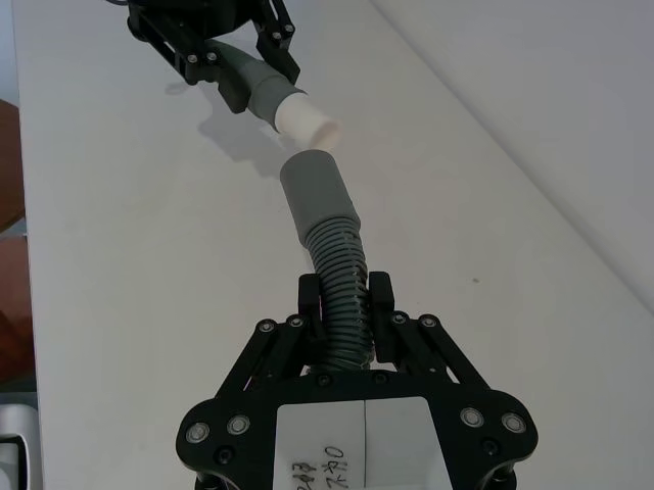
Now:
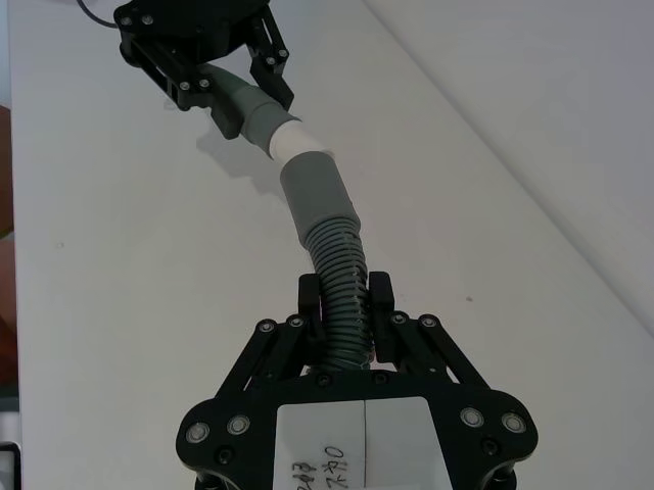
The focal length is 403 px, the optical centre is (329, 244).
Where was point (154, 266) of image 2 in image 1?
[159, 247]
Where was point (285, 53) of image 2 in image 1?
[291, 28]
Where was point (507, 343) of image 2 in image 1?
[509, 323]
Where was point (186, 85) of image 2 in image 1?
[194, 58]
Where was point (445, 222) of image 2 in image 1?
[446, 206]
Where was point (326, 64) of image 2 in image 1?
[327, 54]
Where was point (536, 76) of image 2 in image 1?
[536, 64]
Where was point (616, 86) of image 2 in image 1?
[615, 72]
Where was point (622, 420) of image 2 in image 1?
[623, 397]
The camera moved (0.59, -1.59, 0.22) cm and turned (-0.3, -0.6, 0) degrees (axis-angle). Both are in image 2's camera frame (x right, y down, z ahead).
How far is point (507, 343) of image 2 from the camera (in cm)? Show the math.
Match in image 1: (509, 323)
Lens distortion: small
With the camera's turn undone = (509, 323) rotated by (0.3, 0.6, 0) degrees = (514, 321)
Parallax in y = 321 - 343 = -22 px
Pixels from centre = 321 - 244 = 77 px
Depth = (focal length * move down - pixels from centre * move ahead) / parallax = (403 * (-1.59) - 77 * 0.22) / (-22) = (-640.77 - 16.94) / (-22) = -657.71 / (-22) = 29.9 cm
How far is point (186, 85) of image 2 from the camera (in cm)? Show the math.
Match in image 1: (194, 58)
Lens distortion: small
With the camera's turn undone = (194, 58) rotated by (0.3, 0.6, 0) degrees = (198, 56)
Parallax in y = 56 - 85 = -29 px
Pixels from centre = 56 - 244 = -188 px
Depth = (focal length * move down - pixels from centre * move ahead) / parallax = (403 * (-1.59) - (-188) * 0.22) / (-29) = (-640.77 - (-41.36)) / (-29) = -599.41 / (-29) = 20.7 cm
